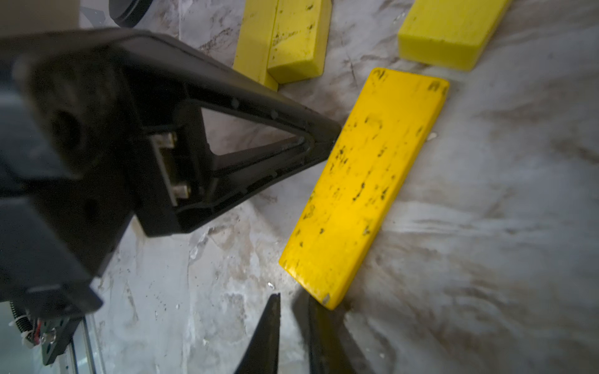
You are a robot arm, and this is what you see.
For the log: distance between the spot at pixel column 532, row 140 and the spot at pixel column 438, row 203 (millimetres)? Digits only.
=> 34
Camera distance of the spot at pixel column 377, row 334 (millimetres)? Digits only.
=> 83
The spot at pixel column 233, row 194 is how far from the spot at pixel column 519, row 93 (millimetres)? Digits only.
=> 112
